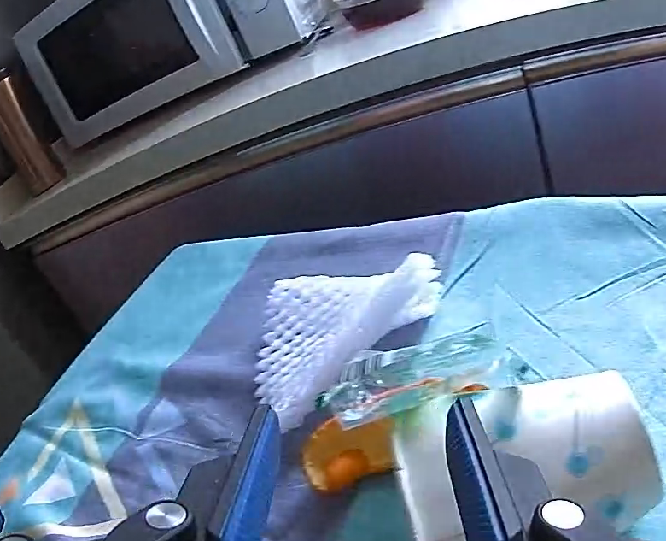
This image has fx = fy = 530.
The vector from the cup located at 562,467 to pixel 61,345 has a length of 83cm.
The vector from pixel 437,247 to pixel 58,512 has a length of 29cm.
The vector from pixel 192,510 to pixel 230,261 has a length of 36cm.
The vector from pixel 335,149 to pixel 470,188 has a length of 16cm.
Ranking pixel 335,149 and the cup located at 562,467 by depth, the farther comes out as pixel 335,149.
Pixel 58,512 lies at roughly 26cm from the camera.
